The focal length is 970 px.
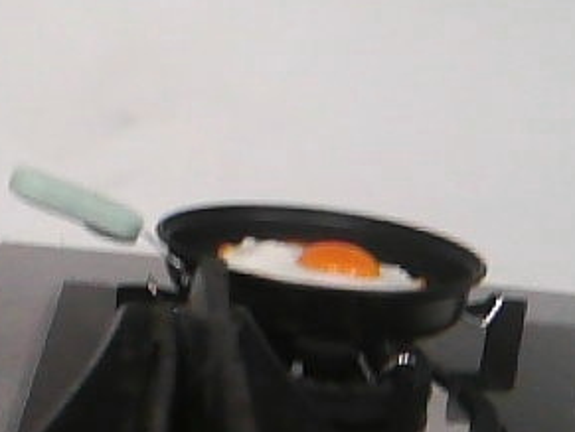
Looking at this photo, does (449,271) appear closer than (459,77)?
Yes

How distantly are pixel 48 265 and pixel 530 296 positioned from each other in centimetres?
37.0

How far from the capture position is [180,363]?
113 millimetres

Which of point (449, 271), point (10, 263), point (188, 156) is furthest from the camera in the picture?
point (188, 156)

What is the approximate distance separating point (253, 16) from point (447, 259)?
288 mm

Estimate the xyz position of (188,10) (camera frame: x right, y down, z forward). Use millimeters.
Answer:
(-74, -154, 715)

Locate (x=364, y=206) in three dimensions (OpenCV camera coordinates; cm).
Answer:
(6.1, -0.8, 77.8)

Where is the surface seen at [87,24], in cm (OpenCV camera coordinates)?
(-14.9, -14.3, 70.7)

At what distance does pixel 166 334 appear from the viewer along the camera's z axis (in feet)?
0.384

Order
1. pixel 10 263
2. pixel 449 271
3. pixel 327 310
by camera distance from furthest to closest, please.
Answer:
pixel 10 263, pixel 449 271, pixel 327 310

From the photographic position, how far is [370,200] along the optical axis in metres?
0.777

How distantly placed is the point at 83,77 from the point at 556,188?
0.381 meters

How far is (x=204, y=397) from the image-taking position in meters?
0.105

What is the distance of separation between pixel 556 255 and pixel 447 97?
16.0 centimetres

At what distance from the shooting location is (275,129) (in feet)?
2.463

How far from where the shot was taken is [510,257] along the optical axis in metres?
0.805

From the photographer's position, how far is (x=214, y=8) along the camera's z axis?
717 mm

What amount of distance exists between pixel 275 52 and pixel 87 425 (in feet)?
2.161

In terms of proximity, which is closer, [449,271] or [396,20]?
[449,271]

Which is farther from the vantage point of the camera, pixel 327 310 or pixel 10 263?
pixel 10 263

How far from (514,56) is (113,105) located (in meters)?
0.310

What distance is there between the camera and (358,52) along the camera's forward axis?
74.2 cm

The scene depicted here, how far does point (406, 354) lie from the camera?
17.94 inches
